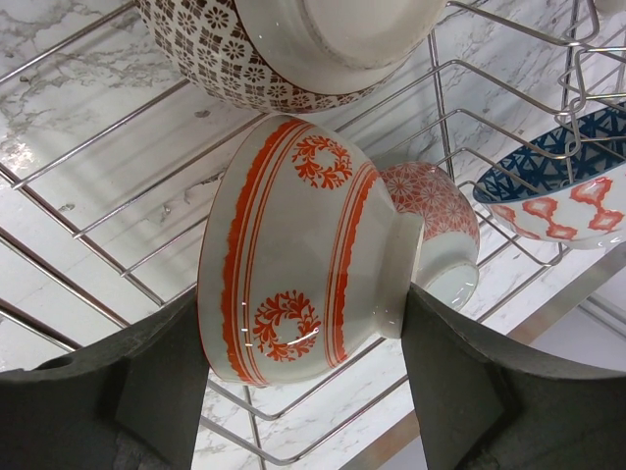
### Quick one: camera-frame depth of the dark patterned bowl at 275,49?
Approx. 10.3 centimetres.

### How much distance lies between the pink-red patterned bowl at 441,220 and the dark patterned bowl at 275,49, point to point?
Approx. 14.0 centimetres.

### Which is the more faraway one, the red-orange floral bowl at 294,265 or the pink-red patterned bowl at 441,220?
The pink-red patterned bowl.

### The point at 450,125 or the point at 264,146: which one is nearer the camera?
The point at 264,146.

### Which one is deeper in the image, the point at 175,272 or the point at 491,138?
The point at 491,138.

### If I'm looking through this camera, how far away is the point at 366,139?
Approx. 24.1 centimetres.

